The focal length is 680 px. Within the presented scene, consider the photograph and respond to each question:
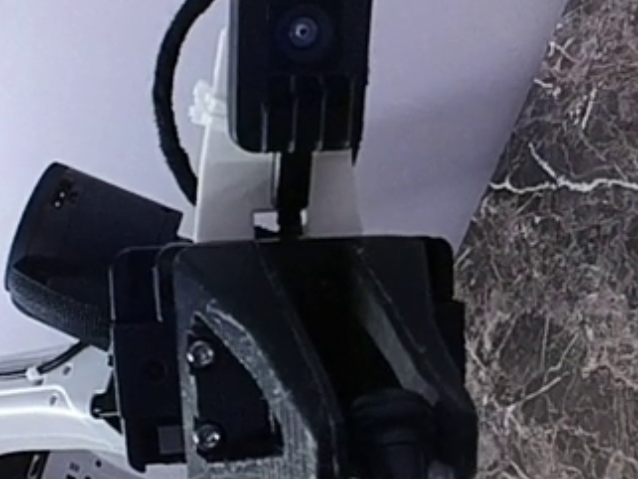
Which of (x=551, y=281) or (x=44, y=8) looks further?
(x=44, y=8)

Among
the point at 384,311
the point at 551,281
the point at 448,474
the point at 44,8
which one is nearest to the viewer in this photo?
the point at 448,474

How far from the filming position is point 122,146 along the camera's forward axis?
68.6 centimetres

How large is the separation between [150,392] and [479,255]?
516mm

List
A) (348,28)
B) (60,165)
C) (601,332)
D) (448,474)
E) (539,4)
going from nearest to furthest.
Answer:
(448,474) < (348,28) < (60,165) < (601,332) < (539,4)

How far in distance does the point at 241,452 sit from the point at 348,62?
101mm

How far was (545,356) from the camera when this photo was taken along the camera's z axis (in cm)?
48.9

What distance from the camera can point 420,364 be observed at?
127 millimetres

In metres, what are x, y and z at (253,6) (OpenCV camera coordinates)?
(-0.017, -0.059, 0.166)

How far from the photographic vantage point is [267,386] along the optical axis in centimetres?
12.9

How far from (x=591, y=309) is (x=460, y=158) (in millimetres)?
312

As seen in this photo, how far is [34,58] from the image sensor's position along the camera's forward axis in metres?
0.65

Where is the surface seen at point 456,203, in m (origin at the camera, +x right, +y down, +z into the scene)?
(0.153, -0.040, 0.748)

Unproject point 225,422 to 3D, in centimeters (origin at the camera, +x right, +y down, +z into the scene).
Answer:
(-2.3, 4.5, 16.5)

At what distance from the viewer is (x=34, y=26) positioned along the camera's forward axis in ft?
2.11

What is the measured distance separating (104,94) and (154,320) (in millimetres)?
541

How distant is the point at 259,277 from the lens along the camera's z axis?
15.2cm

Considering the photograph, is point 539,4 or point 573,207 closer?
point 573,207

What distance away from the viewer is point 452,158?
732 mm

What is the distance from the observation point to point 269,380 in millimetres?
127

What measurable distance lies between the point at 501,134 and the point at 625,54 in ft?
0.73

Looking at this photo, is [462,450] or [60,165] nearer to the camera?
[462,450]

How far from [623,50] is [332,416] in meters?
0.52
